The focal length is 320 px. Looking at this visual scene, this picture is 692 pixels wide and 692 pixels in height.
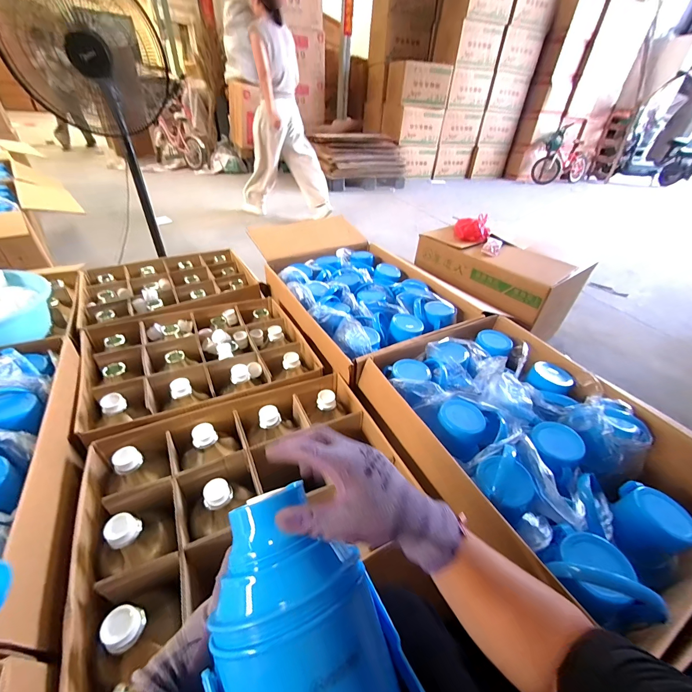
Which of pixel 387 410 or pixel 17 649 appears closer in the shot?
pixel 17 649

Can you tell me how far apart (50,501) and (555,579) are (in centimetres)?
85.0

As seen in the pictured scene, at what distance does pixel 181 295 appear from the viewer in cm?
121.8

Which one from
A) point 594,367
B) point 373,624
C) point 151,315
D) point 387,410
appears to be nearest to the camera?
point 373,624

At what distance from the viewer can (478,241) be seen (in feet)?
5.318

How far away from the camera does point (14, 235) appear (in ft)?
4.785

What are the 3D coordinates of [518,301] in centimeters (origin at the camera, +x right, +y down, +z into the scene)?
(75.3, -19.4, 140.5)

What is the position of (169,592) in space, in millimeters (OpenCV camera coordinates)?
(-289, 404, 527)

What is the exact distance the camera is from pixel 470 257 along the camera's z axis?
4.897 feet

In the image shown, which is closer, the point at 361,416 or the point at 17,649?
the point at 17,649

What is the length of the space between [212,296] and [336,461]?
40.54 inches

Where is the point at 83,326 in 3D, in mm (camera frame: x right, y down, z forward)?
(-820, -62, 1006)

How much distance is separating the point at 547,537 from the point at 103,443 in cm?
89.8

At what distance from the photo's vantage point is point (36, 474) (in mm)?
571

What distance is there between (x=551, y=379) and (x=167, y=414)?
0.976 metres

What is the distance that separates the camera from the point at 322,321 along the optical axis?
101.1 centimetres

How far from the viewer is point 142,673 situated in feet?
1.016

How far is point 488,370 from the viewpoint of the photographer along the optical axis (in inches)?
33.02

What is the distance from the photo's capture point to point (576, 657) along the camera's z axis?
28.8 cm

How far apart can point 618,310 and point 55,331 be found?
9.200 feet

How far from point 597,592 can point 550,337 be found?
5.163 ft

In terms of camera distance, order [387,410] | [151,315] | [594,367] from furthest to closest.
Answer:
[594,367] → [151,315] → [387,410]
